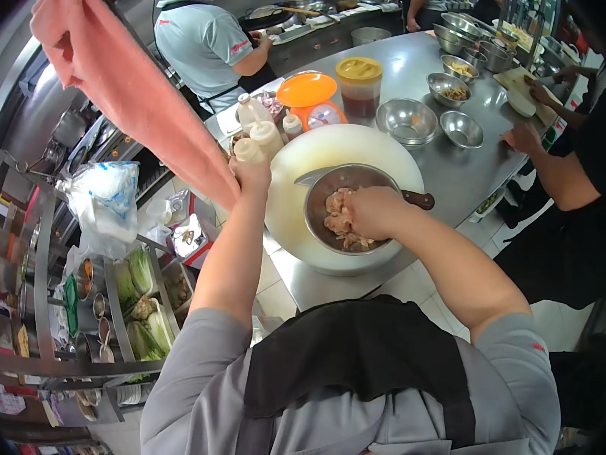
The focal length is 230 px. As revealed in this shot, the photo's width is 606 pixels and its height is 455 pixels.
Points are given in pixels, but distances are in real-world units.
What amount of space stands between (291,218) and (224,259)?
0.18 metres

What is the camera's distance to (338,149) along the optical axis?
0.51m

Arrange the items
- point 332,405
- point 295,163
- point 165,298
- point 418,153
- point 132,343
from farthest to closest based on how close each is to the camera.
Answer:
point 165,298, point 132,343, point 418,153, point 295,163, point 332,405

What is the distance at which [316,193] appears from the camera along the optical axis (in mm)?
433

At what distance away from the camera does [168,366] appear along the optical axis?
0.654 ft

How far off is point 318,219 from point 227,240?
0.558ft

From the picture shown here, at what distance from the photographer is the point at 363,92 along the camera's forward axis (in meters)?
0.57

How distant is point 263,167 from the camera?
43.7cm

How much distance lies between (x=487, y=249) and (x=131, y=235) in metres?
1.92

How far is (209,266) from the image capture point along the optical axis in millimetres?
331

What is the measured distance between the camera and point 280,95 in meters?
0.57

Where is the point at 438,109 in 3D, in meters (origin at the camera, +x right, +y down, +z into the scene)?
(0.514, -0.446, 0.689)

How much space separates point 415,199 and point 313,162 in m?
0.24

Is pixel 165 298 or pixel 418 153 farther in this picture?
pixel 165 298

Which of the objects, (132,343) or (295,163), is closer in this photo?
(295,163)

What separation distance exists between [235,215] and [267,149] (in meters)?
0.21

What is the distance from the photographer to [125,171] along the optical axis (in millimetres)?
645

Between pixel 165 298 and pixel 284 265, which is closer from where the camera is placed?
pixel 284 265

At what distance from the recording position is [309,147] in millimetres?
528

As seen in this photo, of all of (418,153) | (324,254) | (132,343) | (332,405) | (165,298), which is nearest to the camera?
(332,405)

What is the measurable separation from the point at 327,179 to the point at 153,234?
1.28 meters

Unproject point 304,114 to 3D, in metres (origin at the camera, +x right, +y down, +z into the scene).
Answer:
(0.005, -0.322, 0.607)

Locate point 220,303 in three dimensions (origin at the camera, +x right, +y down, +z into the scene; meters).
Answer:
(-0.115, 0.104, 0.296)
